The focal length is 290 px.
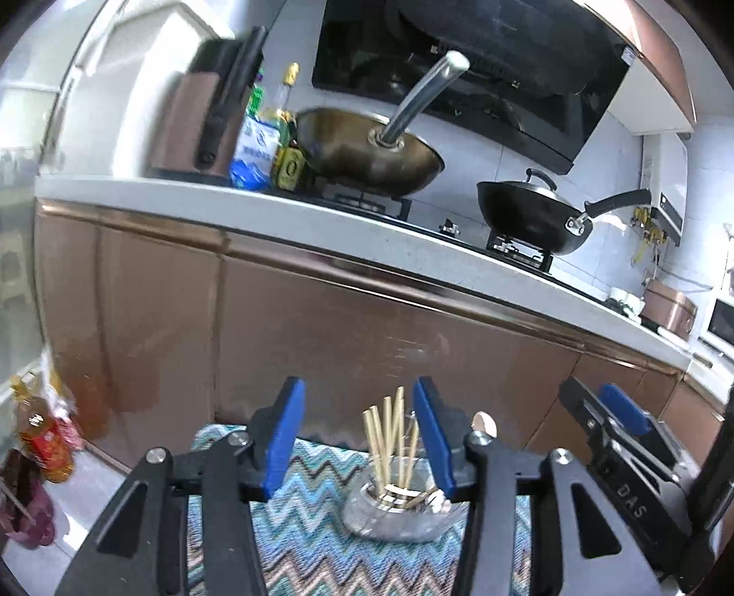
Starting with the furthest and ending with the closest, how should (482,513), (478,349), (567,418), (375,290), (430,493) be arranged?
1. (567,418)
2. (478,349)
3. (375,290)
4. (430,493)
5. (482,513)

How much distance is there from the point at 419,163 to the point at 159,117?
1.584 feet

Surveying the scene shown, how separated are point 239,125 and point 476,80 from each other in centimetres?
66.7

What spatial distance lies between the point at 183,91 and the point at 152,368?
0.46 metres

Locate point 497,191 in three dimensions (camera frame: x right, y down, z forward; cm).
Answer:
(29.2, -23.9, 56.8)

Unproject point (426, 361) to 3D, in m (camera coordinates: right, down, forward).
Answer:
(0.080, 0.084, 0.375)

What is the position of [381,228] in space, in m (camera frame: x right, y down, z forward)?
(0.016, -0.077, 0.315)

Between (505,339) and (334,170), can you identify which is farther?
(334,170)

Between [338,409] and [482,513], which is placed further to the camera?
[338,409]

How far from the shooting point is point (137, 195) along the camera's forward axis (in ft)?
0.95

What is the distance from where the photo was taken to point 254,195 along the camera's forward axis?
30.1 cm

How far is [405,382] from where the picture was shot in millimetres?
385

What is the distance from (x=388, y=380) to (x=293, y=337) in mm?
141

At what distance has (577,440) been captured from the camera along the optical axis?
1.493ft

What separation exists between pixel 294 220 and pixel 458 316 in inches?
9.06

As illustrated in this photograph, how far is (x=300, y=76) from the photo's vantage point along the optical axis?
2.382 feet

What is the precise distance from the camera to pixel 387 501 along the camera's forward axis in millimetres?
246

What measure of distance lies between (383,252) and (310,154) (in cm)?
32.3

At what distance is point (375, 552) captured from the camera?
0.812ft

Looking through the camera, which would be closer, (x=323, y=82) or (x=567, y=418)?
(x=567, y=418)

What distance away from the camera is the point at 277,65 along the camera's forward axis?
707 mm

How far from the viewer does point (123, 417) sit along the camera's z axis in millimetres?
421

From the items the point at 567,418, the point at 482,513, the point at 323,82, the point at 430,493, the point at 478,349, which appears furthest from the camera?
the point at 323,82
